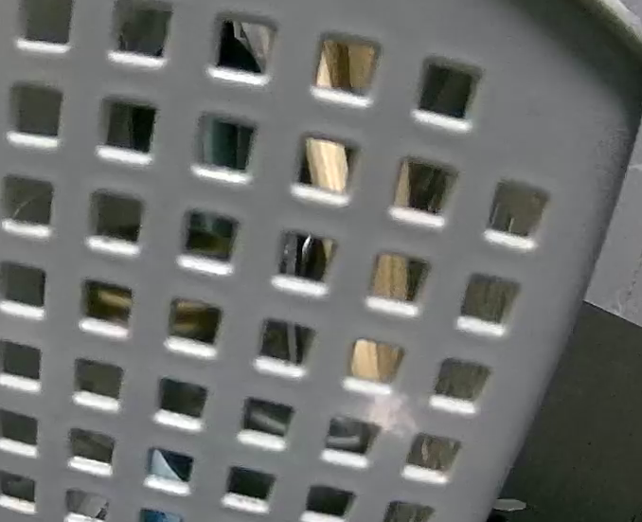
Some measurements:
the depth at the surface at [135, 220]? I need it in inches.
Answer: Around 2.8 in.
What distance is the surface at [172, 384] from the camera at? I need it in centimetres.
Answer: Roughly 7.7 cm from the viewpoint.
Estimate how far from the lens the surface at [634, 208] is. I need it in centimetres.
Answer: Somewhere near 46.5 cm.
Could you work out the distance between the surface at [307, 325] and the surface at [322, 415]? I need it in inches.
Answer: 0.4 in
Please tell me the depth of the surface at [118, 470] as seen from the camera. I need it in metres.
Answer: About 0.078 m from the camera.
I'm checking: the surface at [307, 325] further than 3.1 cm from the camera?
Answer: Yes.
